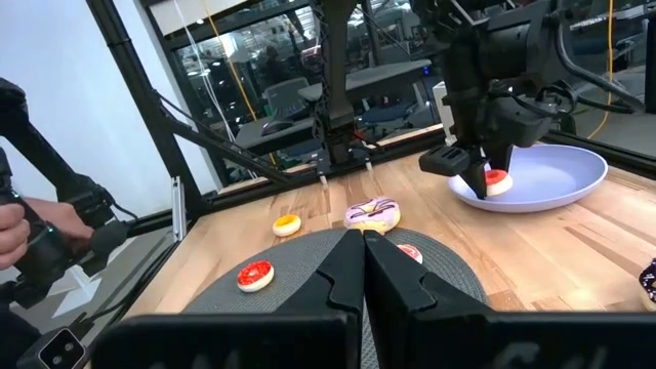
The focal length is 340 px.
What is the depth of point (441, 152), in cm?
40.8
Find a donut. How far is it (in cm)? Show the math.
Position in the image: (372, 215)
Endpoints: (347, 209), (399, 218)
Apparent span = sqrt((399 - 347)^2 + (218 - 209)^2) = 53 px
Physical span: about 8.0 cm
Depth = focal length * physical span / apparent span = 340 * 8.0 / 53 = 51.3 cm
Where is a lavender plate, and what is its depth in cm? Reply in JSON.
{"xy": [557, 172], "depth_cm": 47.7}
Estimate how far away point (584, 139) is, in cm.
54.1
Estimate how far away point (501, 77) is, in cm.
34.4
